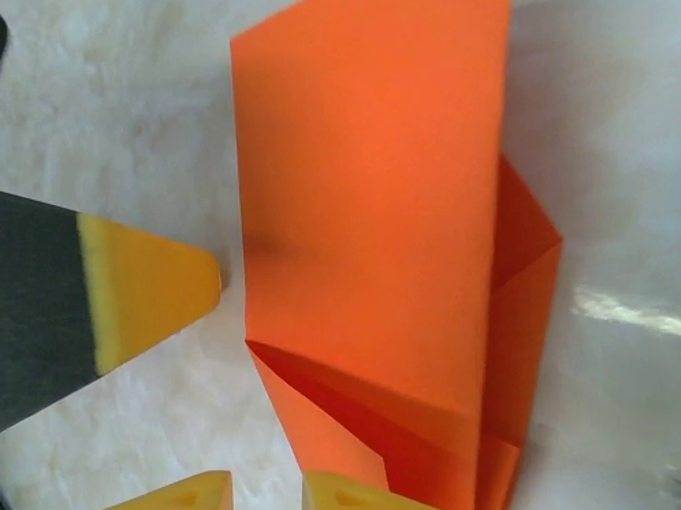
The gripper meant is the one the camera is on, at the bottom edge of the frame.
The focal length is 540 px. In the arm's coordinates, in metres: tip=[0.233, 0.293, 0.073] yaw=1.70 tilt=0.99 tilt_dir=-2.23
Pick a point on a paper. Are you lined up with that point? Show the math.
Paper: at (375, 192)
Going straight down, the gripper lands at: (438, 465)
Gap right in the image: about -0.005 m
Gap up in the image: about 0.068 m
Image right, in the arm's axes = (cos(yaw), sin(yaw)) = (cos(1.70), sin(1.70)) = (-0.129, 0.992)
Image up, in the arm's axes = (-sin(yaw), cos(yaw)) = (-0.992, -0.129)
Move = gap right * image right + gap up * image up = -0.005 * (-0.129, 0.992) + 0.068 * (-0.992, -0.129) = (-0.067, -0.014) m
Target = tip + move = (0.233, 0.293) + (-0.067, -0.014) = (0.166, 0.279) m
Distance to move = sqrt((-0.067)^2 + (-0.014)^2) = 0.068 m
Lined up (within 0.02 m)? 0.068 >= 0.02, so no
